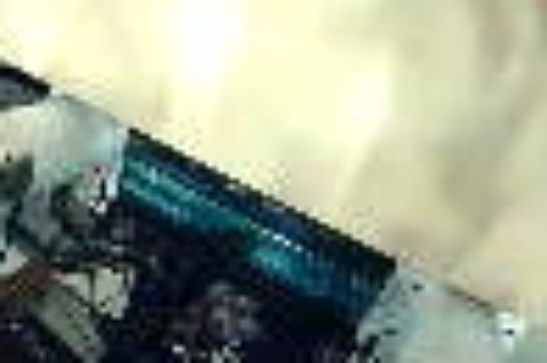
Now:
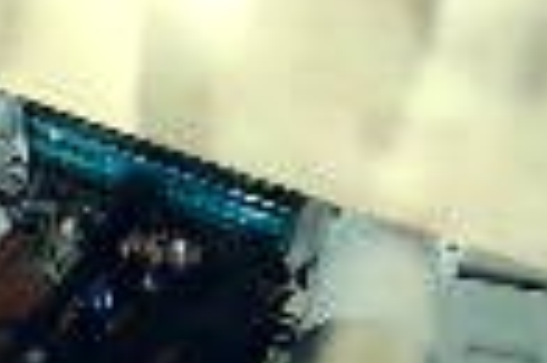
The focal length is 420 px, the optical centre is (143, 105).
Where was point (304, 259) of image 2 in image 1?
[375, 330]
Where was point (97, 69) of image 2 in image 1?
[238, 121]
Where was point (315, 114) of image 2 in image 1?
[432, 193]
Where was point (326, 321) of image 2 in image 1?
out of view
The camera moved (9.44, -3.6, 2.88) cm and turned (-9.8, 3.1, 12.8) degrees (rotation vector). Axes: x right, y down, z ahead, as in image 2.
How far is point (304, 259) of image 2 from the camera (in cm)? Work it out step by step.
In image 1: (375, 330)
Lens distortion: too large to triangulate
Depth by eye ≈ 35.7 cm
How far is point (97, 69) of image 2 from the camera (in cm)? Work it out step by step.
In image 1: (238, 121)
Lens distortion: small
With the camera's turn undone = (238, 121) rotated by (9.8, -3.1, -12.8) degrees = (209, 31)
Parallax in x = 209 - 97 = 112 px
Pixels from centre = 209 - 143 = 66 px
Depth = (focal length * move right - pixels from centre * move ahead) / parallax = (420 * 9.44 - 66 * 2.88) / 112 = (3964.8 - 190.08) / 112 = 3774.72 / 112 = 33.7 cm
